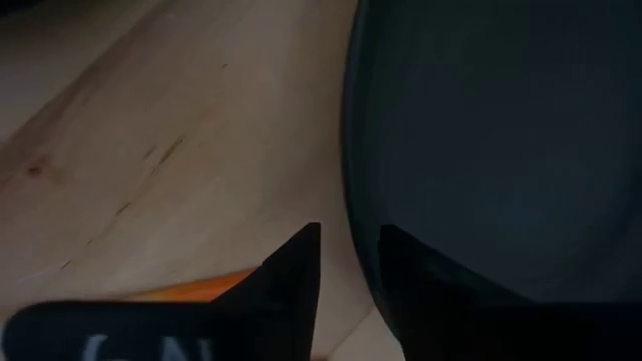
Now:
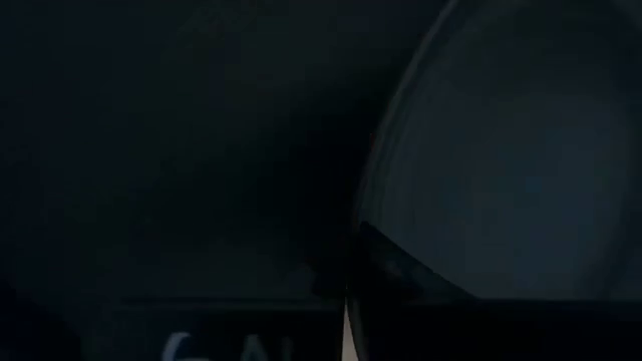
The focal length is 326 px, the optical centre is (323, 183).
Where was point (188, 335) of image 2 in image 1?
on the gripper
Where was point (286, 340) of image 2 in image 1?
on the gripper
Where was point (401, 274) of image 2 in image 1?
on the gripper
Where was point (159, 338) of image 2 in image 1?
on the gripper
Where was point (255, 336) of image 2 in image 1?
on the gripper
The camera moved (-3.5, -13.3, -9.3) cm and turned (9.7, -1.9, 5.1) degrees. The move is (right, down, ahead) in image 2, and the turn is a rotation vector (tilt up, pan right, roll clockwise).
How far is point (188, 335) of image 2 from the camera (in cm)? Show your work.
Same point in image 1: it moves with the camera, so can't triangulate
Depth ~ 3.5 cm
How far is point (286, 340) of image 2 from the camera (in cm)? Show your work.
Same point in image 1: it moves with the camera, so can't triangulate
Depth ~ 3.5 cm
